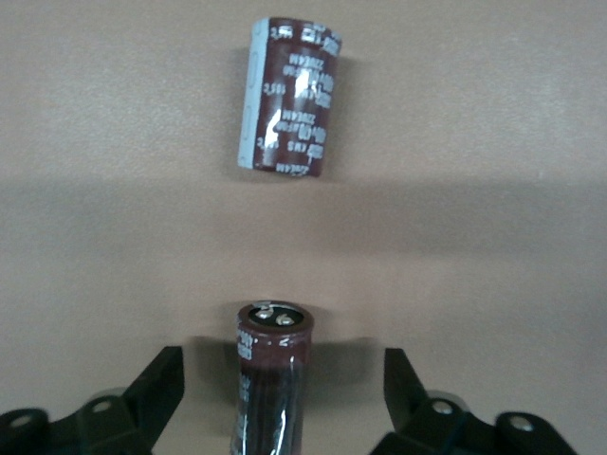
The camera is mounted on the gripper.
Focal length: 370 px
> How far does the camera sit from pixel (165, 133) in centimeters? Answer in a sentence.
From the viewpoint of this photo, pixel (165, 133) is 14.3 cm away.
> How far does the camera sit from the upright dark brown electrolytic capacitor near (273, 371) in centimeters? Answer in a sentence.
From the viewpoint of this photo, the upright dark brown electrolytic capacitor near (273, 371) is 13.1 cm away.
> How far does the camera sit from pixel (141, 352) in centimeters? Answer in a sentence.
From the viewpoint of this photo, pixel (141, 352) is 16.0 cm away.
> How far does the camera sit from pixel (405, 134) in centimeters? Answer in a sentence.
From the viewpoint of this photo, pixel (405, 134) is 14.2 cm away.
